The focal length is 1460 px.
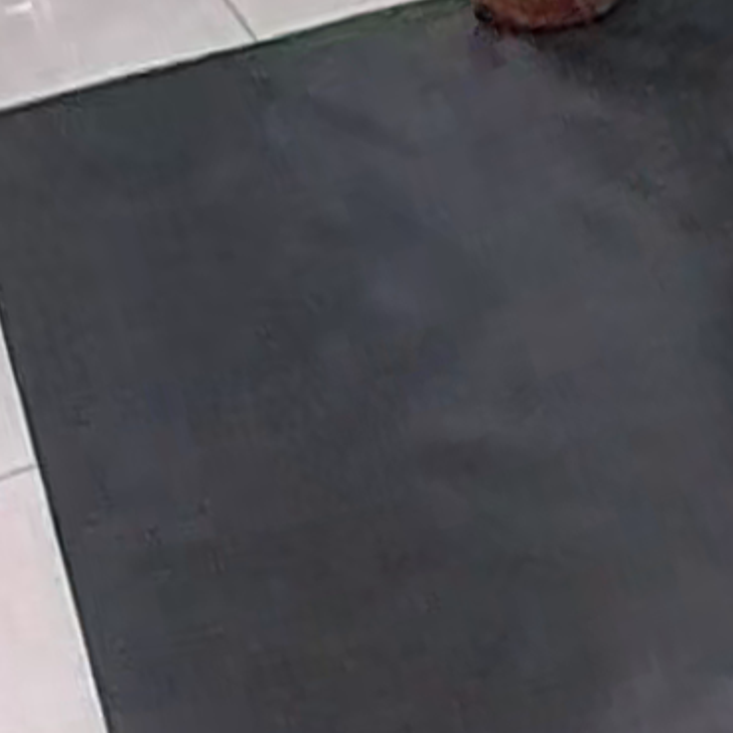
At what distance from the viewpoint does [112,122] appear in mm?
1324

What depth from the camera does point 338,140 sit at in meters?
1.31

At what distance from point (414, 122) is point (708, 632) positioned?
59.8 centimetres

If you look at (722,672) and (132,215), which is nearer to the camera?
(722,672)

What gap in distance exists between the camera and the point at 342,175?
1.33m

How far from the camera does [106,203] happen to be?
1.35 metres

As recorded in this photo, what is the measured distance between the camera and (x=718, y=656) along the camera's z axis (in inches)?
31.97

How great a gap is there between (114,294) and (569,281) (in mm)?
530

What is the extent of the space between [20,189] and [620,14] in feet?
1.84

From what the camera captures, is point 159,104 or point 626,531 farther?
point 159,104

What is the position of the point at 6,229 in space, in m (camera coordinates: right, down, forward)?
(-0.323, -0.123, 1.388)

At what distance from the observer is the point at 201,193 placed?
1.35m

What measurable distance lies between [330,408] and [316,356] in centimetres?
4.8

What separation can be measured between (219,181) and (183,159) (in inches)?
1.47

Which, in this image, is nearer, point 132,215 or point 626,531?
point 626,531

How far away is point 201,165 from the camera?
135.1 centimetres

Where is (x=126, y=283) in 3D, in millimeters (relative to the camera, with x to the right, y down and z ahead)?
(-221, -77, 1410)

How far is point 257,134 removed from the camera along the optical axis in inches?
52.17

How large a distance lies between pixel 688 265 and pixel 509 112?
32.6cm

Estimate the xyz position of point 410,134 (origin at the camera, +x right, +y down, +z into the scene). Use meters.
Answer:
(0.040, -0.201, 1.280)

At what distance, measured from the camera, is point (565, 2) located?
4.434 ft
